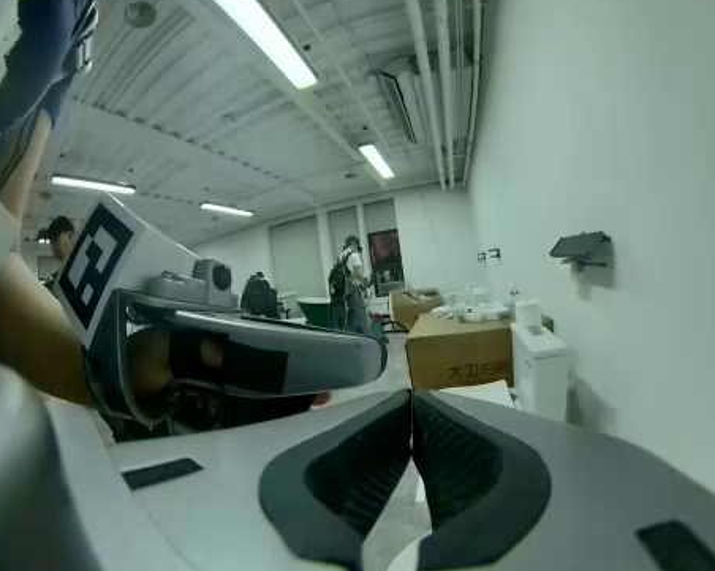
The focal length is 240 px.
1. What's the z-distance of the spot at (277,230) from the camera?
514.1 cm
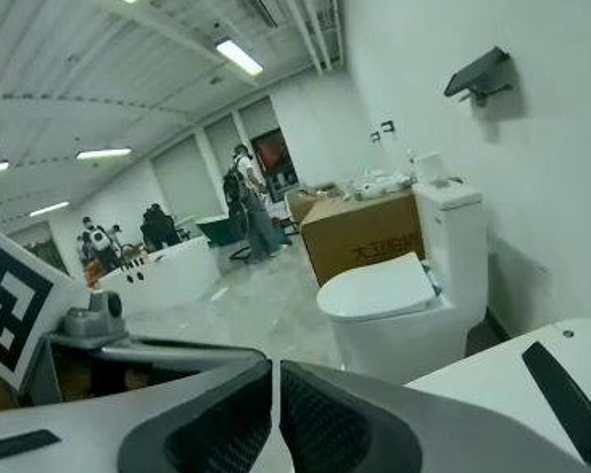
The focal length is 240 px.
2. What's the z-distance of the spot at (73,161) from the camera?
334.5 cm
